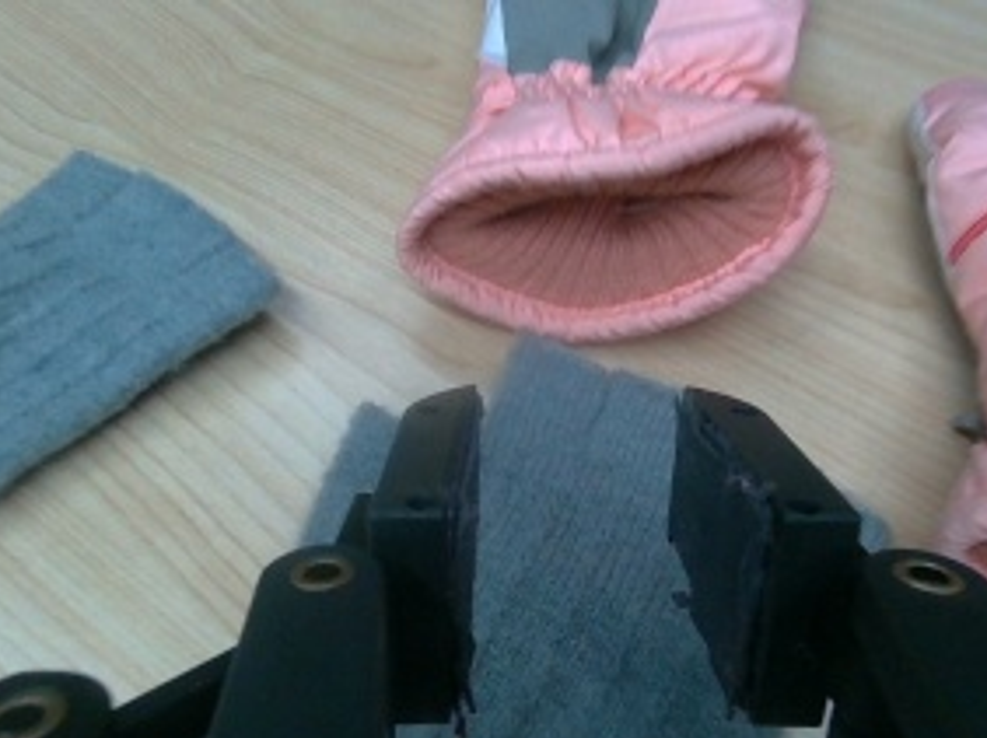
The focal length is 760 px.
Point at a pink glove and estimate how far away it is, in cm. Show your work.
Location: (631, 211)
Edges: (439, 171), (827, 171)
Span in the image = 827 − 439 = 388 px
Real span ≈ 8.9 cm
Distance = focal length × real span ÷ span in the image = 760 × 8.9 ÷ 388 = 17.4 cm
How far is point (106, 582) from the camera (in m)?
0.163
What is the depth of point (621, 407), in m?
0.178
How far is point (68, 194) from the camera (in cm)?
21.4
